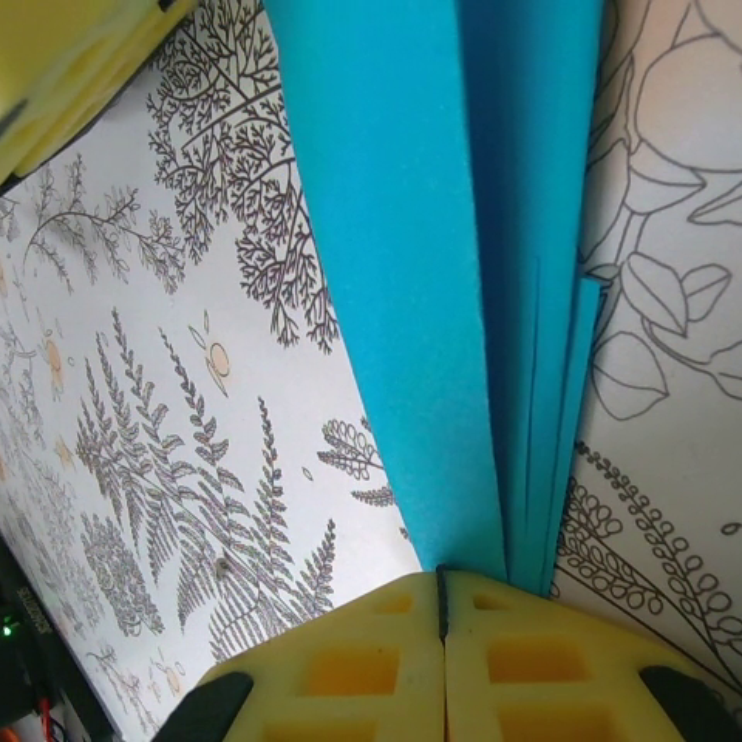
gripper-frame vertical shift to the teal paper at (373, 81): 73 mm up
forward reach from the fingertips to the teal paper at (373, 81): 8 mm
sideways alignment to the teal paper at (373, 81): 9 mm to the left
